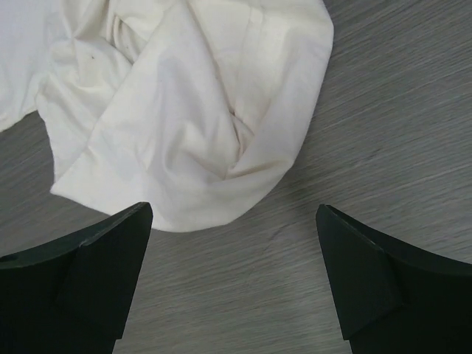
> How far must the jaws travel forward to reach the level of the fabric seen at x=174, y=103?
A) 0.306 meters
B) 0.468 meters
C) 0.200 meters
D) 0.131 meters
D
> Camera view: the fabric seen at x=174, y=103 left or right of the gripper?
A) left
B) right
A
